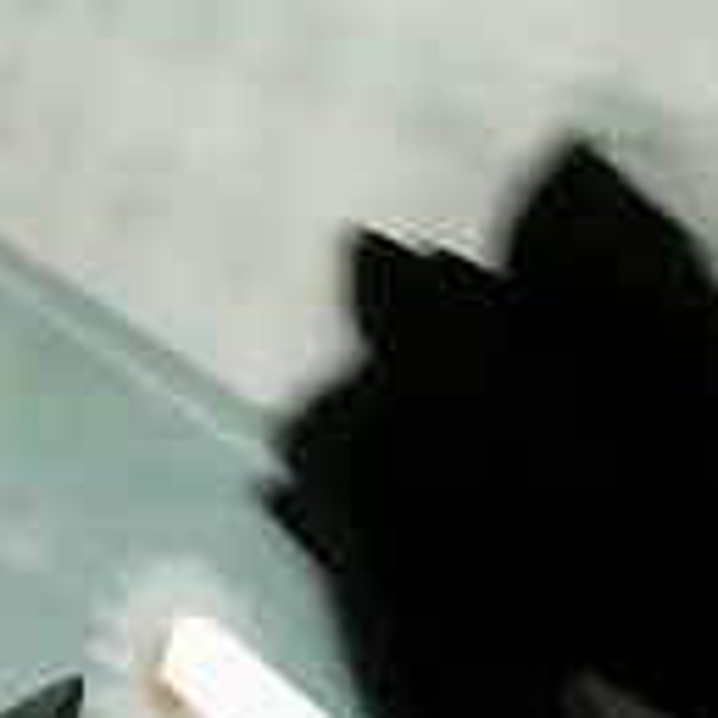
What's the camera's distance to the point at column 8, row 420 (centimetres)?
It's about 66.3 centimetres away.
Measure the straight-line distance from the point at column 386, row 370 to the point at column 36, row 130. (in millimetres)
Estimated: 290 millimetres.
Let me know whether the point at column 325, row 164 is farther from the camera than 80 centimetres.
nope
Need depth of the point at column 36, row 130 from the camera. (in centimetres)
Its depth is about 64.2 centimetres.
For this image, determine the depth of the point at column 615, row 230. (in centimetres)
39.1 centimetres from the camera.
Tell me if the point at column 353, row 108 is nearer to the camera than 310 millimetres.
nope
